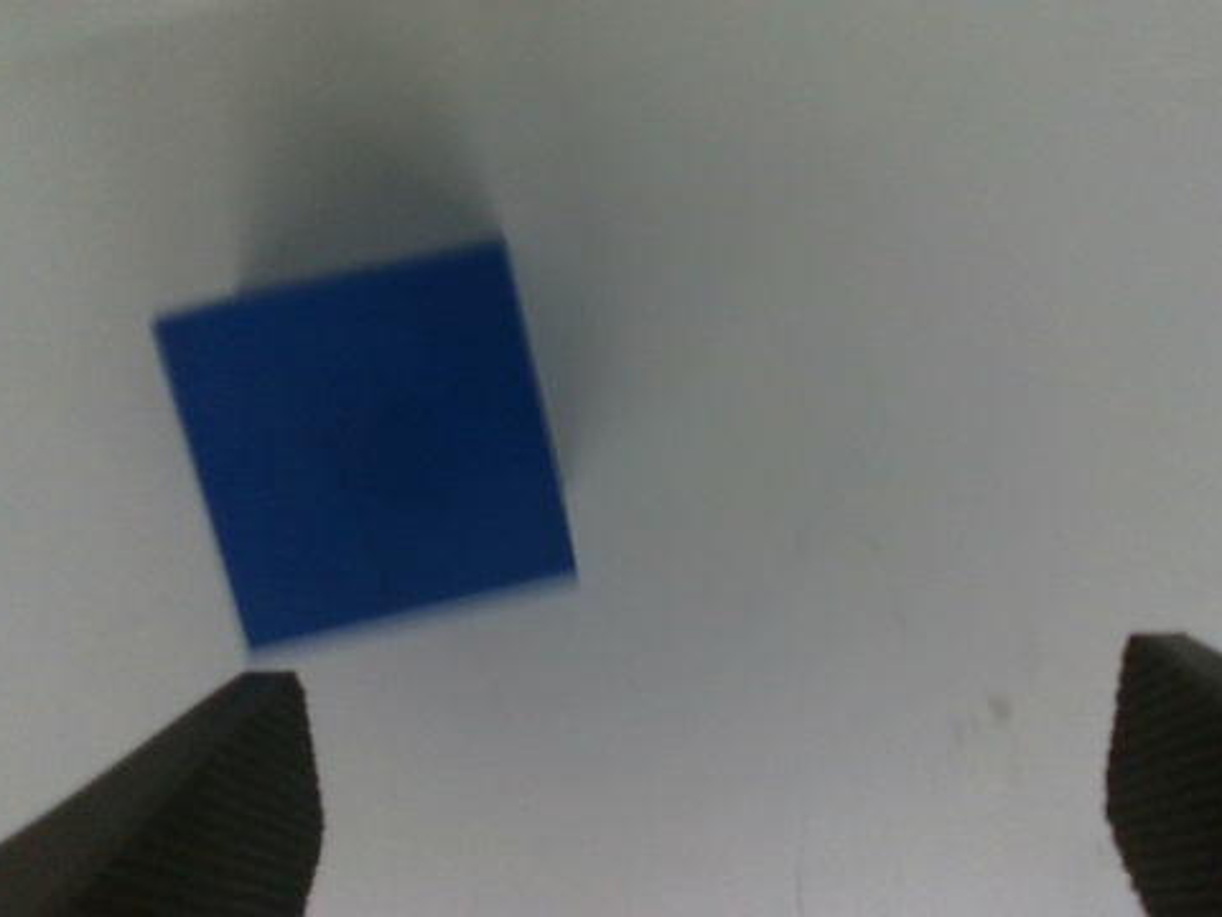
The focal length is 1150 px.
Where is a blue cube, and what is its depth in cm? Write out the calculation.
Location: (352, 383)
Endpoints: (198, 482), (538, 403)
Apparent span = sqrt((538 - 198)^2 + (482 - 403)^2) = 349 px
Actual span ≈ 4.8 cm
Depth = focal length * actual span / apparent span = 1150 * 4.8 / 349 = 15.8 cm
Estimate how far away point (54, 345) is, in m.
0.209
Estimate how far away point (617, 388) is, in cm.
22.4
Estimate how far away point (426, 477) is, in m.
0.163
